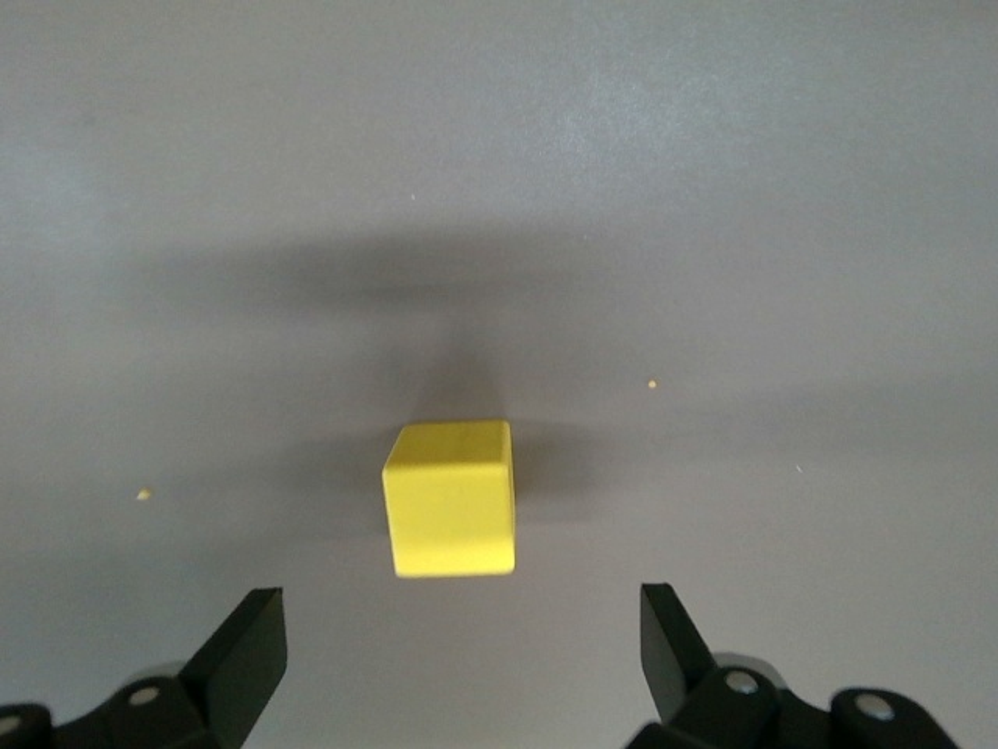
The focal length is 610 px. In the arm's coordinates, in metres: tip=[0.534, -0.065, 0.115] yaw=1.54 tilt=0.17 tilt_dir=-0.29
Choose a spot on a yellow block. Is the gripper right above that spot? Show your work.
Yellow block: pixel (451, 498)
Going straight down, the gripper lands at: (480, 479)
Gap right in the picture ≈ -0.012 m
Gap up in the picture ≈ -0.008 m
Picture right, in the arm's axes = (cos(yaw), sin(yaw)) = (cos(1.54), sin(1.54)) = (0.031, 1.000)
Picture up, in the arm's axes = (-sin(yaw), cos(yaw)) = (-1.000, 0.031)
Move = gap right · picture right + gap up · picture up = -0.012 · (0.031, 1.000) + (-0.008) · (-1.000, 0.031) = (0.008, -0.012) m
Goal = tip + move = (0.534, -0.065) + (0.008, -0.012) = (0.542, -0.077) m
Distance to move = √(0.008² + (-0.012)²) = 0.014 m
Lined up (within 0.02 m)? 0.014 < 0.02, so yes
